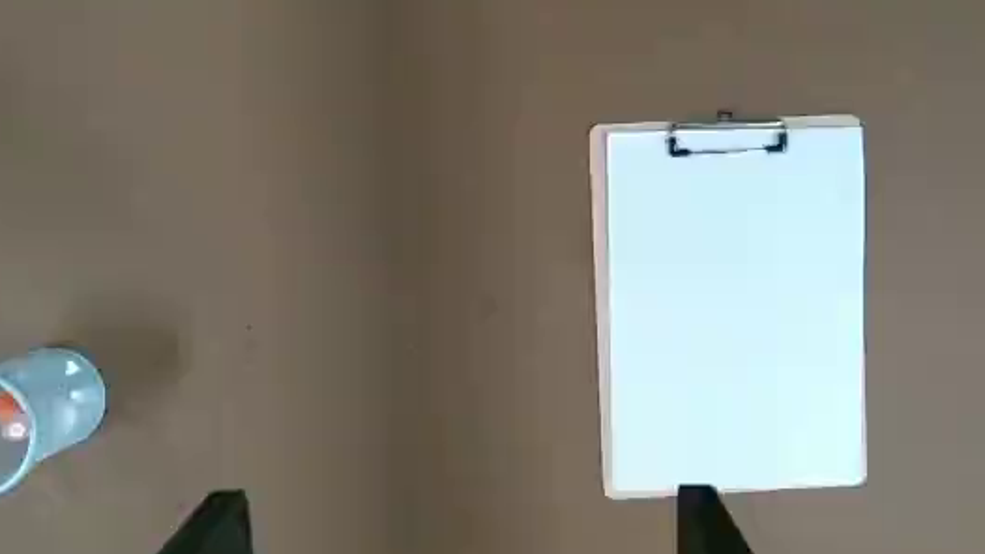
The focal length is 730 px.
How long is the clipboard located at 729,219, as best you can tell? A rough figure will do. Maybe 32 cm.
